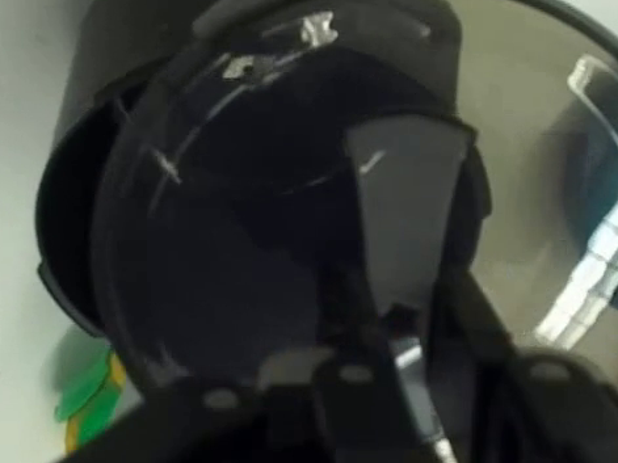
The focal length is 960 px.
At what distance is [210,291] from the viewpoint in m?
0.180

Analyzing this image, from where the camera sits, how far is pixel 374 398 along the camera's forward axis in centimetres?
12.3

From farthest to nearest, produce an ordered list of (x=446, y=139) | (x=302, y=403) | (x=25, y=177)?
(x=25, y=177)
(x=446, y=139)
(x=302, y=403)

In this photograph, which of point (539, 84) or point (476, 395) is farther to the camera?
point (539, 84)

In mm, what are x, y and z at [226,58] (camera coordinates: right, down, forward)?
(-14, -30, 163)

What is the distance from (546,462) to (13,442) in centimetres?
35.4

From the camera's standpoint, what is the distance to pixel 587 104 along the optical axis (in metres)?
0.168

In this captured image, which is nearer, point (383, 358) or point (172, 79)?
point (383, 358)

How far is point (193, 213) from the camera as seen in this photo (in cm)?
17.4

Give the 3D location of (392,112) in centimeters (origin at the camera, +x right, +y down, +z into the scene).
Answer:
(1.4, -2.0, 16.4)

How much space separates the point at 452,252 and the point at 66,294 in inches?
4.80

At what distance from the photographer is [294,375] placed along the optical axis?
141 millimetres

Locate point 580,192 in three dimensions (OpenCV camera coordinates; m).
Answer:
(0.047, -0.007, 0.173)

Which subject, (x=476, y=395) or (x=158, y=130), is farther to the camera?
(x=158, y=130)

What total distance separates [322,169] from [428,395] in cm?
4.3

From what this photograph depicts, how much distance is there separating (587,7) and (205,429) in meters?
0.243

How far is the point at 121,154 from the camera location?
170 mm

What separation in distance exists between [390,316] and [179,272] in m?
0.040

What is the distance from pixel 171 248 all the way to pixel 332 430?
7.3 centimetres

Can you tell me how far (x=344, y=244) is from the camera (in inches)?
6.87

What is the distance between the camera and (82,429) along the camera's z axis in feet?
1.212

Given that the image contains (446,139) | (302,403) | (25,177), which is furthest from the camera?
(25,177)

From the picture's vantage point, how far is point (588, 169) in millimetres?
172
